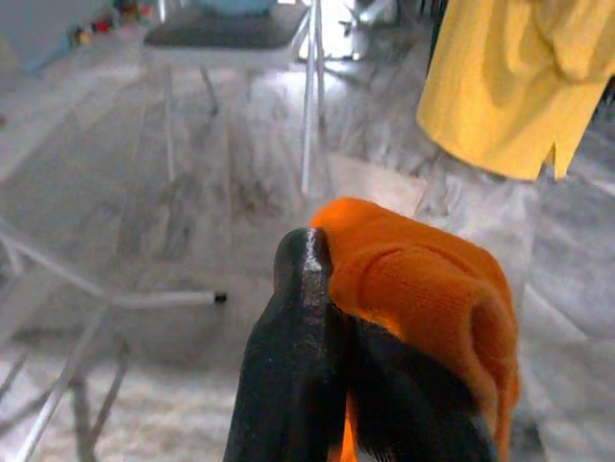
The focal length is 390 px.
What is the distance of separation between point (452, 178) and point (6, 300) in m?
1.177

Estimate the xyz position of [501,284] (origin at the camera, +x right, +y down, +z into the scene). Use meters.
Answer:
(0.035, 0.009, 0.071)

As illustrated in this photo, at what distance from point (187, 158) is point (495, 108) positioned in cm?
86.1

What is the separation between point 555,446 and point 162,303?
2.689 ft

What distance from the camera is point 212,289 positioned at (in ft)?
2.943

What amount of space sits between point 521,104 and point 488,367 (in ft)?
3.245

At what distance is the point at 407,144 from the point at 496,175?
0.276 m

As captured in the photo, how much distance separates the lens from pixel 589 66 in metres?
0.751

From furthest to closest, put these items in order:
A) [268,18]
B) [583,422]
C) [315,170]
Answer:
[315,170]
[268,18]
[583,422]

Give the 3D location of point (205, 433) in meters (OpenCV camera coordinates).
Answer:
(-0.195, 0.371, 0.715)

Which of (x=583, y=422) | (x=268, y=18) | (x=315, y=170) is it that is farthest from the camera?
(x=315, y=170)

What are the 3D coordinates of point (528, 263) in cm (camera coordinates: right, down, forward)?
(53.2, 7.4, 93.9)

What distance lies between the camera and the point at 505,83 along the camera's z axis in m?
0.872

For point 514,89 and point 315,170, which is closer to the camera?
point 514,89

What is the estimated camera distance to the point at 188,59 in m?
0.846

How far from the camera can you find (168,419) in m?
0.731

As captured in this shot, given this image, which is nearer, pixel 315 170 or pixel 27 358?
pixel 27 358

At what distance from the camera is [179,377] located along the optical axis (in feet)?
2.557

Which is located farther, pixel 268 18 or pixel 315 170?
pixel 315 170

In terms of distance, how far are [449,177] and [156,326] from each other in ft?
2.850

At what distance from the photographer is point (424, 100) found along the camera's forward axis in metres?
1.045

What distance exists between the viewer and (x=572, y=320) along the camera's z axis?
858 millimetres

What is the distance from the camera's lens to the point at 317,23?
962 mm
